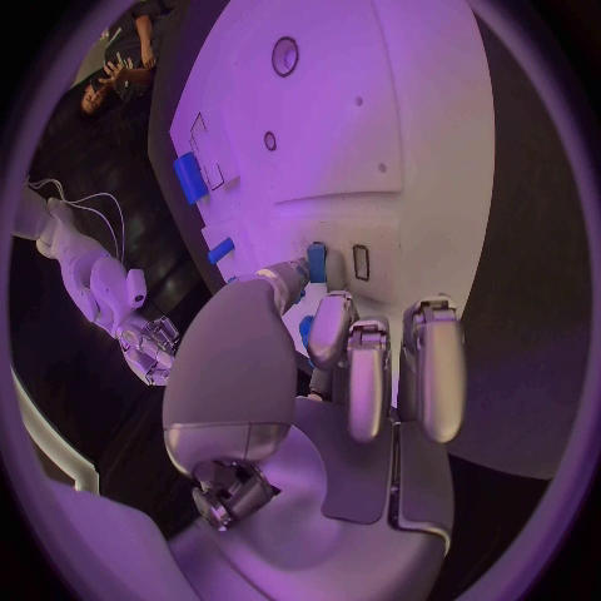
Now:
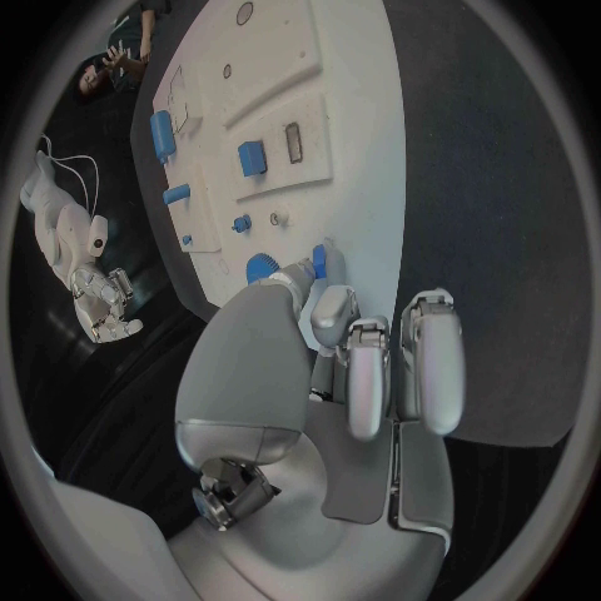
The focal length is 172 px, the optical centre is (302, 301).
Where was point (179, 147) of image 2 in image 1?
[214, 195]
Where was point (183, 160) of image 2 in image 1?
[220, 209]
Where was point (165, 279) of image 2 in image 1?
[198, 276]
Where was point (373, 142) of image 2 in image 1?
[439, 285]
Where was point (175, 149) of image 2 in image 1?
[209, 195]
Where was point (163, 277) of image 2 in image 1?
[196, 274]
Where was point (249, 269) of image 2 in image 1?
[305, 330]
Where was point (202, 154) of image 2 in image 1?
[244, 214]
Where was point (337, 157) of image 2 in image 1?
[402, 284]
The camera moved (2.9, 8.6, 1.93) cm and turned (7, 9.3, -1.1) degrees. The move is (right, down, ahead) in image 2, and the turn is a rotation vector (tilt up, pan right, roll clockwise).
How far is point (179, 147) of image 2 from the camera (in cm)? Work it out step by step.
Match in image 1: (214, 195)
Lens distortion: too large to triangulate
Estimated depth ≈ 18.0 cm
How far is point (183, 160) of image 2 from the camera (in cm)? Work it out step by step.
Match in image 1: (220, 209)
Lens distortion: too large to triangulate
Estimated depth ≈ 18.8 cm
